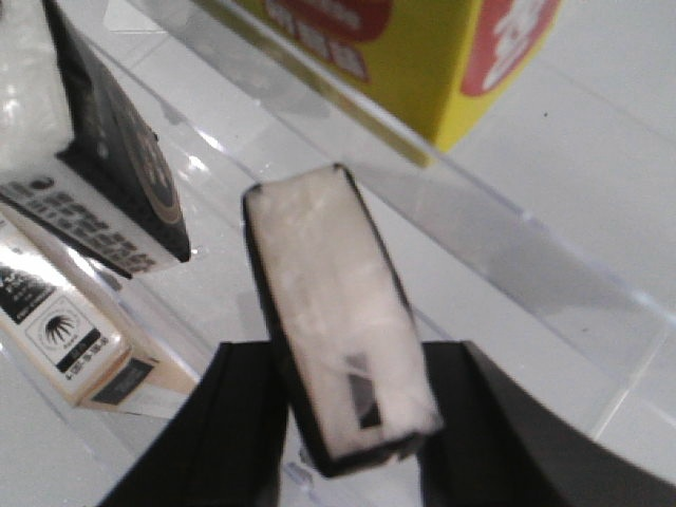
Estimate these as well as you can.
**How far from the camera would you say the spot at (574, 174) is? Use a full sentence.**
The z-distance from the camera to the spot at (574, 174) is 27.4 cm.

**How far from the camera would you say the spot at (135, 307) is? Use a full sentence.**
The z-distance from the camera to the spot at (135, 307) is 24.4 cm.

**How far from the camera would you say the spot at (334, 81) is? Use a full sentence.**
The z-distance from the camera to the spot at (334, 81) is 11.2 cm.

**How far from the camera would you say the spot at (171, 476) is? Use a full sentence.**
The z-distance from the camera to the spot at (171, 476) is 7.5 cm.

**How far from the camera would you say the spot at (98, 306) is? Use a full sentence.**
The z-distance from the camera to the spot at (98, 306) is 16.3 cm.

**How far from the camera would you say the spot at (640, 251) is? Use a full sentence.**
The z-distance from the camera to the spot at (640, 251) is 25.9 cm.

